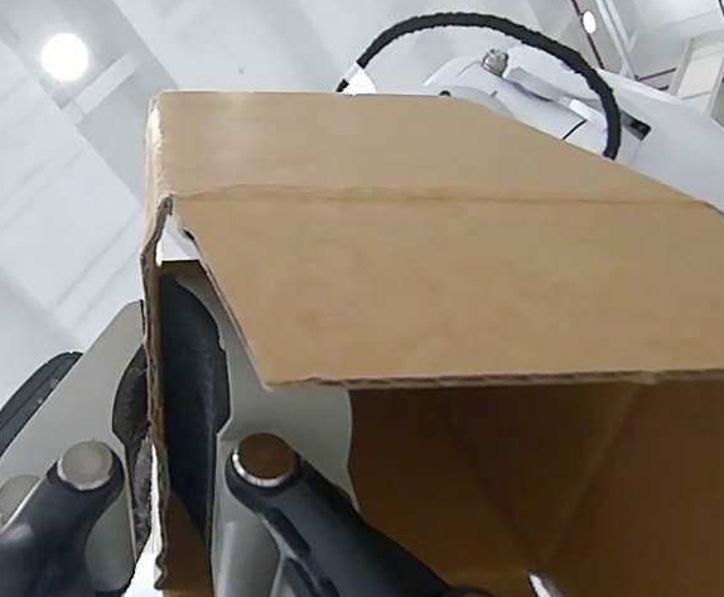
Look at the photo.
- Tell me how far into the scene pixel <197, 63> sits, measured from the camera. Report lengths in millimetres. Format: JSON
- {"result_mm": 5026}
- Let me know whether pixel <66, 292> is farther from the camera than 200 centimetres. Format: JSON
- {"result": true}
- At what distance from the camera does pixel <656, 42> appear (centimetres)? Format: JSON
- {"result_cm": 846.9}
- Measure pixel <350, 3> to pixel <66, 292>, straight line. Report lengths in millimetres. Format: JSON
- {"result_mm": 4133}
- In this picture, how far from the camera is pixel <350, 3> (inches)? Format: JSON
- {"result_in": 246.0}
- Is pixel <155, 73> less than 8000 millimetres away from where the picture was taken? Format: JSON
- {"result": true}
